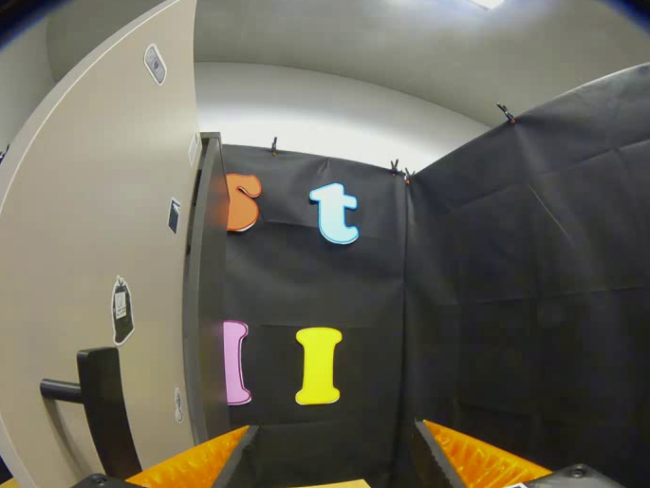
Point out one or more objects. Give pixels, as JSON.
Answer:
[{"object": "door", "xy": [85, 254]}]

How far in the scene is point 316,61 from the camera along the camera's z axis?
1455 mm

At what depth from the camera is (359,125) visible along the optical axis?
1.334m

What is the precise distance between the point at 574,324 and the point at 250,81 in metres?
1.619

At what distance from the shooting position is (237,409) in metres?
0.803

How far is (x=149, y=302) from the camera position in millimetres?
243

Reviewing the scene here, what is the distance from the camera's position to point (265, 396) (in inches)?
33.22

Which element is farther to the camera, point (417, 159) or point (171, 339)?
point (417, 159)

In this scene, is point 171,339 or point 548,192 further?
point 548,192

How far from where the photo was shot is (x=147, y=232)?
242 millimetres

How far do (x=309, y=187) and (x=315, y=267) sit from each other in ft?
1.067

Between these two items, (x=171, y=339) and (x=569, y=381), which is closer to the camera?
(x=171, y=339)

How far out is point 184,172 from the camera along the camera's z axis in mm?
352

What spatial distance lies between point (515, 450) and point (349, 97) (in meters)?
1.748

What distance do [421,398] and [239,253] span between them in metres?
0.808

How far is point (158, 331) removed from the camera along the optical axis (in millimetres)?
260

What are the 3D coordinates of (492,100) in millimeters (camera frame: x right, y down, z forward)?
(1039, -1107, 1549)

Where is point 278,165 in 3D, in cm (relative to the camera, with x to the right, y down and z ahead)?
(-16.5, -32.2, 105.3)
